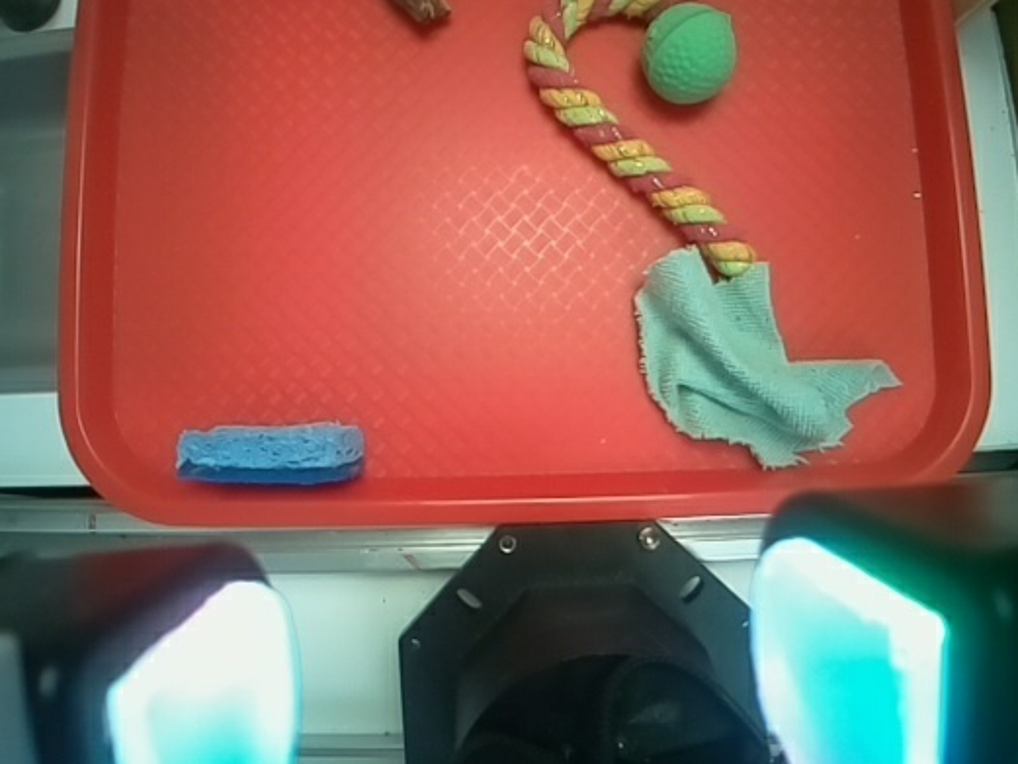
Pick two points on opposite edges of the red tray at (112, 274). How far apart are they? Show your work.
Physical size ≈ 41.5 cm
Edge pixels: (65, 204), (974, 204)
Size in the image = 974 - 65 = 909 px
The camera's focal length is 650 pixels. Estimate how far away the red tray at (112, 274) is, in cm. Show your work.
Depth = focal length × physical size / size in the image = 650 × 41.5 / 909 = 29.7 cm
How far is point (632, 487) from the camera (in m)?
0.279
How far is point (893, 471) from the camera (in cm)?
28.5
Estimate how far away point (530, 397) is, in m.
0.289
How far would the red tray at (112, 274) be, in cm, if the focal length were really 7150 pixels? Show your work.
Depth = focal length × physical size / size in the image = 7150 × 41.5 / 909 = 326.4 cm
